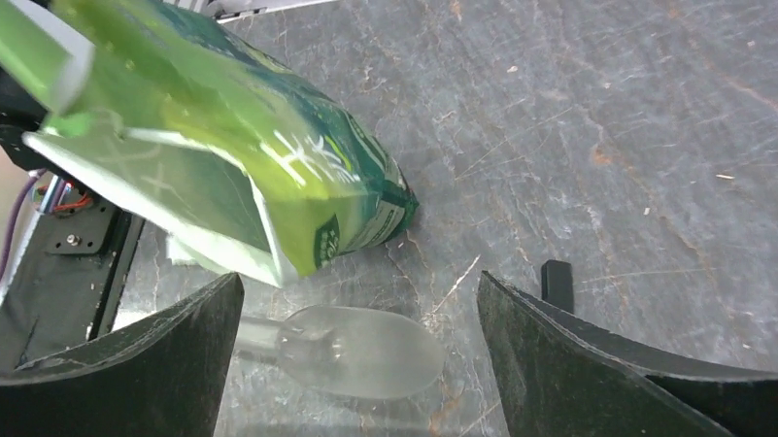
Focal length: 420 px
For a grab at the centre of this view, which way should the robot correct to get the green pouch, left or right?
left
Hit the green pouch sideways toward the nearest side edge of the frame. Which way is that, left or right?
left
